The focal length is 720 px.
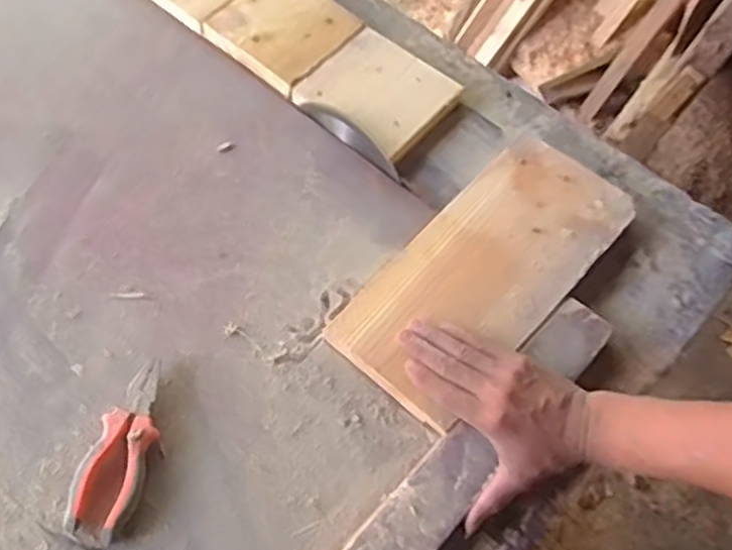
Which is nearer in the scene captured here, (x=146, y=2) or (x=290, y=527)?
(x=290, y=527)

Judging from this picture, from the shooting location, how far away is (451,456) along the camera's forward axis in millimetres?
635

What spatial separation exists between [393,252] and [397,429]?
0.183 meters

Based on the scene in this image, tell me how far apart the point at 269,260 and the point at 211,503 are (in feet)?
0.806

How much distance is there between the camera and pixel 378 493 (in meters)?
0.636

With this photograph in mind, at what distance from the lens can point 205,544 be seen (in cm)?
58.9

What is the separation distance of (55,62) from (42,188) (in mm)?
171

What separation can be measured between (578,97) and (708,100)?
1.018 feet

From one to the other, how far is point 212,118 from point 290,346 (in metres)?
0.290

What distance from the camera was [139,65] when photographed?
2.695 feet

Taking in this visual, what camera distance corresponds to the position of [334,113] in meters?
0.805

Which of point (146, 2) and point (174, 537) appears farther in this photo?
point (146, 2)

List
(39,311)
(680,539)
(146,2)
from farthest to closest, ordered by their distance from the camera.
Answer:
(680,539), (146,2), (39,311)

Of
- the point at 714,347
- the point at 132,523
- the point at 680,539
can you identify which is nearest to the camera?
the point at 132,523

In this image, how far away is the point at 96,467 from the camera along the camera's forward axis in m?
0.596

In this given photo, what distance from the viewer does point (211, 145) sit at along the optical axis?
0.783 metres

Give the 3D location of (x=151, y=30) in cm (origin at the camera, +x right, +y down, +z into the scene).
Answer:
(-26.2, -29.8, 85.6)

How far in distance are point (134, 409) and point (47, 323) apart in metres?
0.130

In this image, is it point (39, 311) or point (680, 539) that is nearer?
point (39, 311)

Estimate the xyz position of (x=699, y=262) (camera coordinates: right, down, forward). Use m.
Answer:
(0.330, -0.011, 0.794)

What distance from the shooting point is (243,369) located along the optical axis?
670mm

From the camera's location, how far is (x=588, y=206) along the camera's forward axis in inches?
30.63

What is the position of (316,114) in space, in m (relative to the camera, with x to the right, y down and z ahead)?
(-0.059, -0.180, 0.819)
